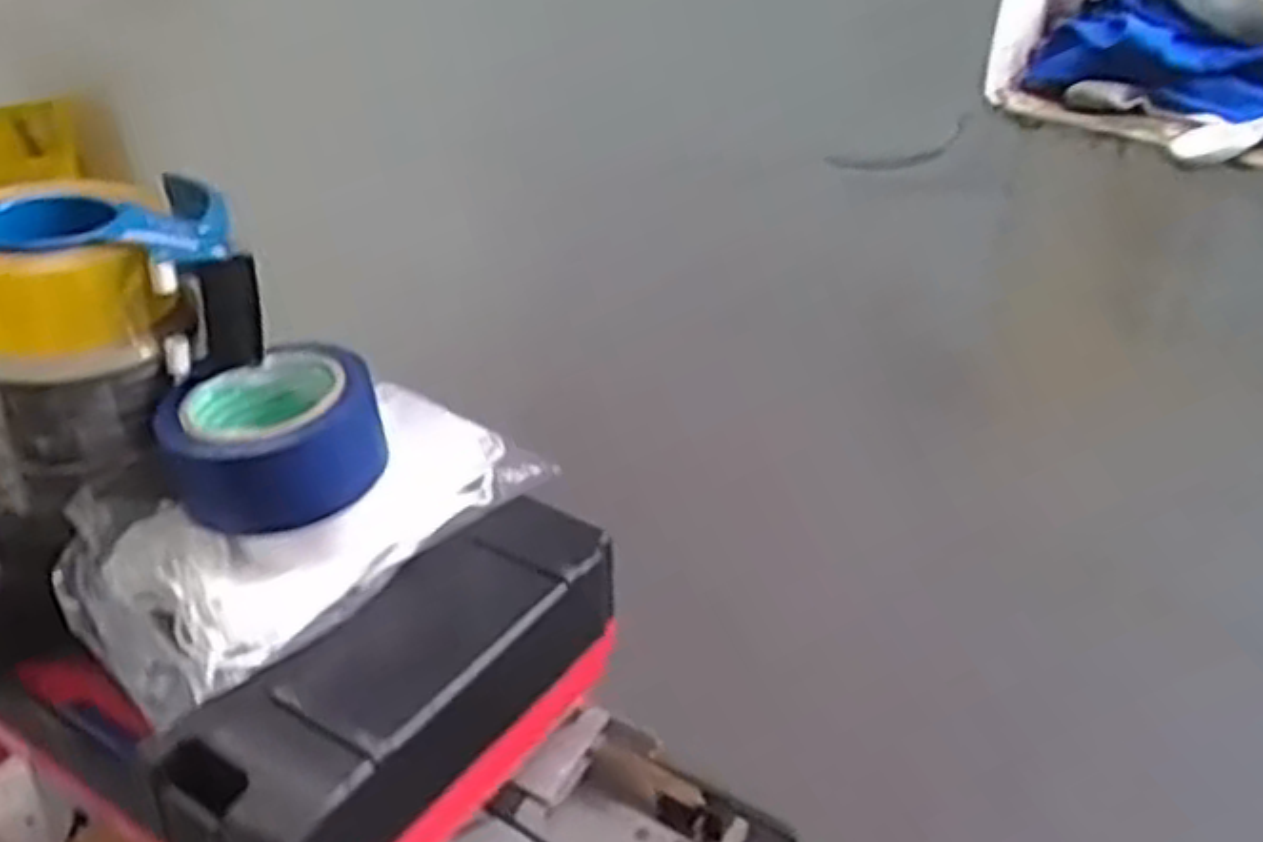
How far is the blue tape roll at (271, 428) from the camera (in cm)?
62.8
